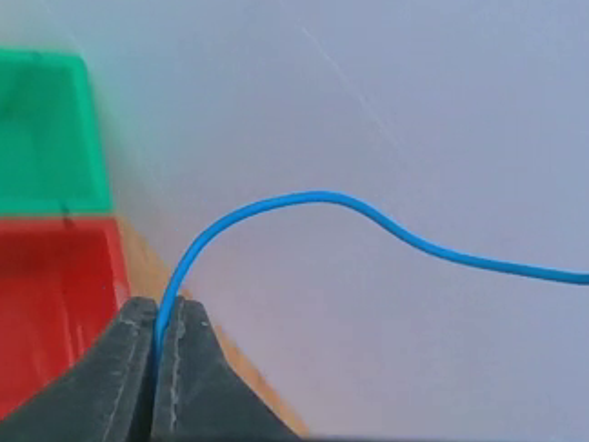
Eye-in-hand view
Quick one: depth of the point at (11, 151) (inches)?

Approx. 21.7 inches

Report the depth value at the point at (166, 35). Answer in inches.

Approx. 19.1 inches

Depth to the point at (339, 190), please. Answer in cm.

Approx. 48.9 centimetres

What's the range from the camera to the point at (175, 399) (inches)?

Approx. 3.6 inches

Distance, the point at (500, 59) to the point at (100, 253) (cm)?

Approx. 26.1 centimetres

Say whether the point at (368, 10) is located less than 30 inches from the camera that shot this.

Yes

